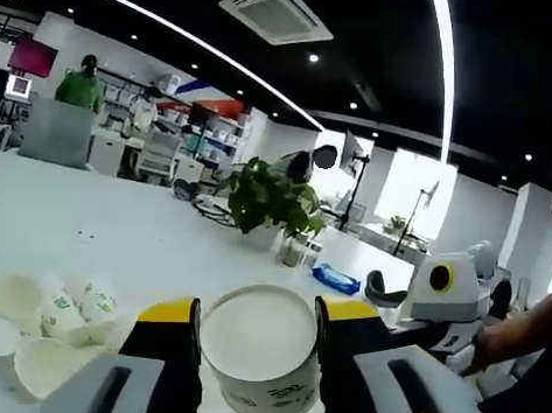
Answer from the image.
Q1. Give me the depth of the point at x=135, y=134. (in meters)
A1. 3.19

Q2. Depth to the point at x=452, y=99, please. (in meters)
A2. 2.17

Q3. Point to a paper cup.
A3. x=261, y=354

